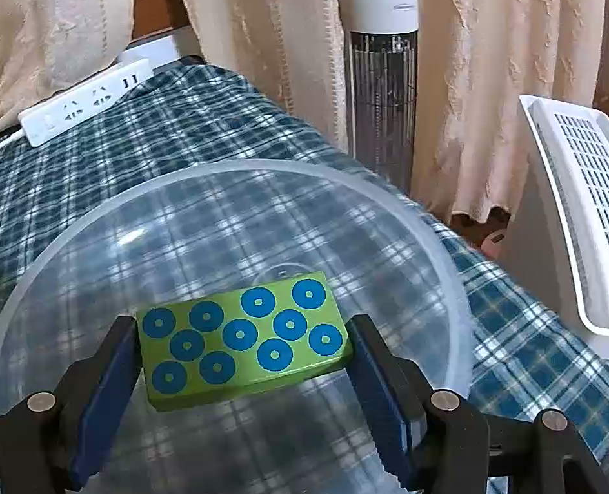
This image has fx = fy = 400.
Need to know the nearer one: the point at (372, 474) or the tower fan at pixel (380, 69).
Should be the point at (372, 474).

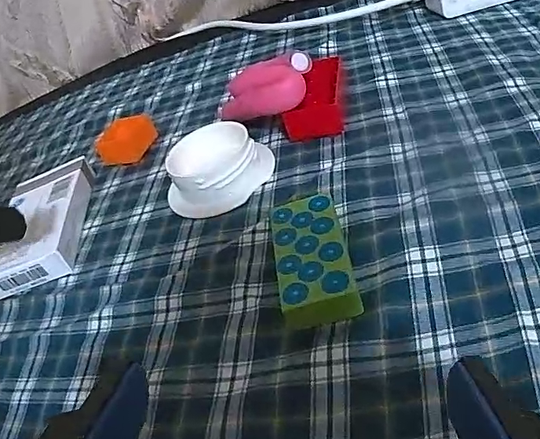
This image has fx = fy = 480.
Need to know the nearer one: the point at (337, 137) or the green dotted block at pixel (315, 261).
Should be the green dotted block at pixel (315, 261).

